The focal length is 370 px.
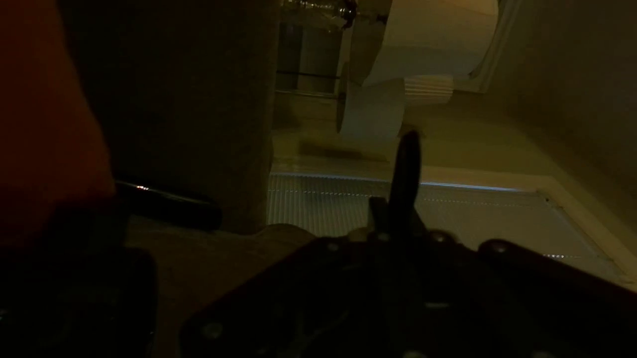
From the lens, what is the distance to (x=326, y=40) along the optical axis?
5.941 ft

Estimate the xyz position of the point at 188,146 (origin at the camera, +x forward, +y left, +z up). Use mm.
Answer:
(458, 167, 42)

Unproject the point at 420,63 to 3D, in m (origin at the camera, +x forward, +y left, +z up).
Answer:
(1.141, -0.310, 0.365)

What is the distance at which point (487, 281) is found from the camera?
9.5 centimetres

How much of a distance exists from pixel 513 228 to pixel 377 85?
0.76m

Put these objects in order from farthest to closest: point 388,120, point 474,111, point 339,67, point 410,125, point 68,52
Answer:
point 474,111 > point 410,125 > point 339,67 > point 388,120 > point 68,52

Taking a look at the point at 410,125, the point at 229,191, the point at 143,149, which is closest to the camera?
the point at 143,149

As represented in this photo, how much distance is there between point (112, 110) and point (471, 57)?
1092 millimetres

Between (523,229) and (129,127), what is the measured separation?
142.7 centimetres

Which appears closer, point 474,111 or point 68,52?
point 68,52

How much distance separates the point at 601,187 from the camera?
1.76 metres

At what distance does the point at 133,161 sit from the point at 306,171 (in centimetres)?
108.5

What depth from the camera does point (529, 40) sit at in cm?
235.9

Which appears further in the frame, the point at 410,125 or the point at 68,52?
the point at 410,125

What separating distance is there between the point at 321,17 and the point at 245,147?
884 mm

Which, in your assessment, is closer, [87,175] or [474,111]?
[87,175]

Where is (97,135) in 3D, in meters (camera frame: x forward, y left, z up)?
(0.306, 0.187, 0.038)

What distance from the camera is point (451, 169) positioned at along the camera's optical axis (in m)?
1.68

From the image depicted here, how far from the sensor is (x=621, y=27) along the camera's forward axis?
189.4cm

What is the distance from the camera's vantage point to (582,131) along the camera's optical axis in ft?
6.77

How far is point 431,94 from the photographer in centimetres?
166.9

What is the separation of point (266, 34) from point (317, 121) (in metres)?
1.41

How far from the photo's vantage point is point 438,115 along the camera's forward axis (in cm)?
219.0
